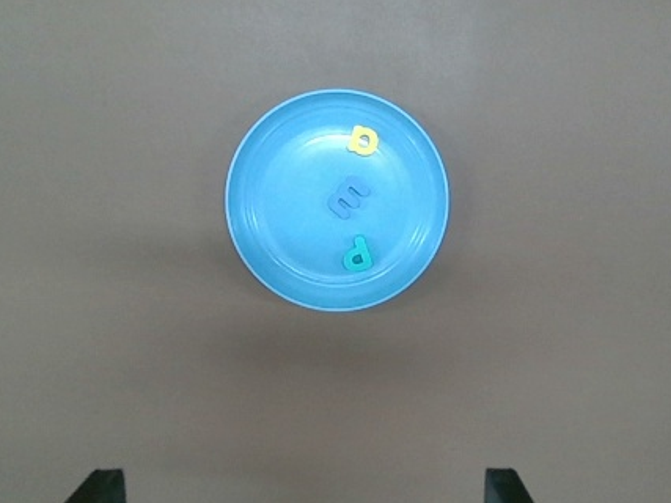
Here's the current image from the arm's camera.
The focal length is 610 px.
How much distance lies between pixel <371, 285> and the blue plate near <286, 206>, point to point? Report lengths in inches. about 4.2 in
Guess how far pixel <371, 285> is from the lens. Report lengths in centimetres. about 56.3 cm
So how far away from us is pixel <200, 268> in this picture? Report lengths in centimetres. about 57.6 cm
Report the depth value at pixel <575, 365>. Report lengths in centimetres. about 59.6 cm
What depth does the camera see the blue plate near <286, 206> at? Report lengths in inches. about 22.0 in
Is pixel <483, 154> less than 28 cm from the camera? no
